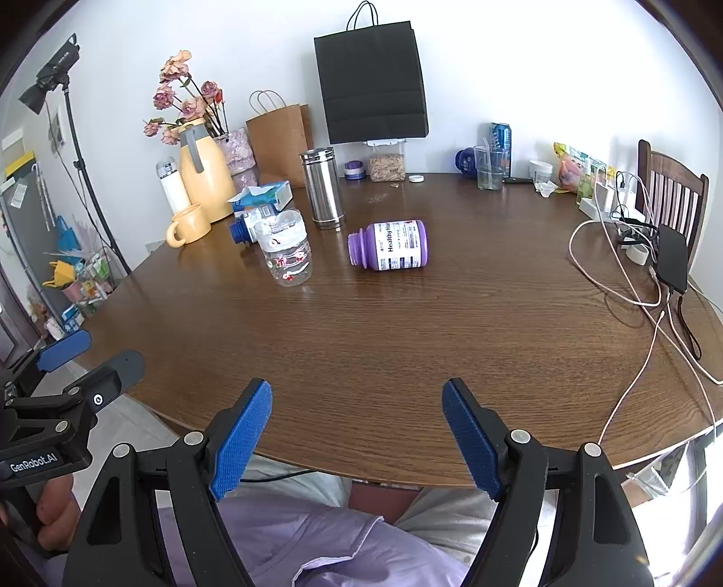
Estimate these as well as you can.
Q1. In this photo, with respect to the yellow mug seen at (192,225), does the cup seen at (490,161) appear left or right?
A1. right

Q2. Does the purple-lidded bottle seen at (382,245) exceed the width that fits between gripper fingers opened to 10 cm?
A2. no

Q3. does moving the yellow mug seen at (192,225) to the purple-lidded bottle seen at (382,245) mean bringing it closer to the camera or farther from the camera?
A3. closer

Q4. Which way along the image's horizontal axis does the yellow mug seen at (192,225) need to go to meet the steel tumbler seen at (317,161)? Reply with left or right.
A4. right

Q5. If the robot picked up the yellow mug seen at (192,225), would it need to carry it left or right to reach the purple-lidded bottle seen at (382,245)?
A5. right

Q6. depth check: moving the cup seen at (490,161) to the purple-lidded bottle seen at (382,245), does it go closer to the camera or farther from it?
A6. closer

